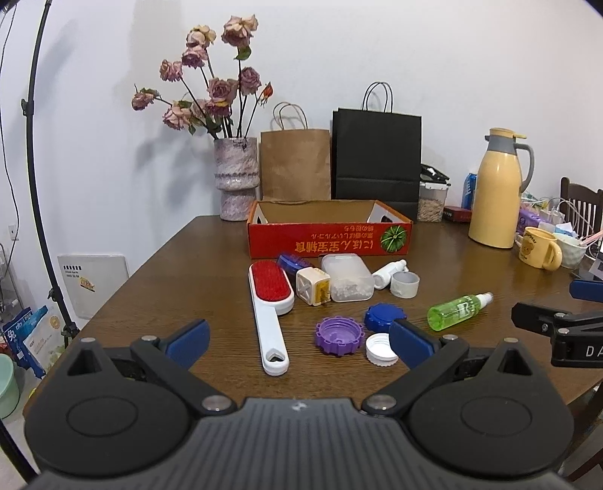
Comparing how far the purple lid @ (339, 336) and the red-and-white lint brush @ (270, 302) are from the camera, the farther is the red-and-white lint brush.
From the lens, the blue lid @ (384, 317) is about 0.34 m away.
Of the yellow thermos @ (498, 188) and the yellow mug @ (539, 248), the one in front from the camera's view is the yellow mug.
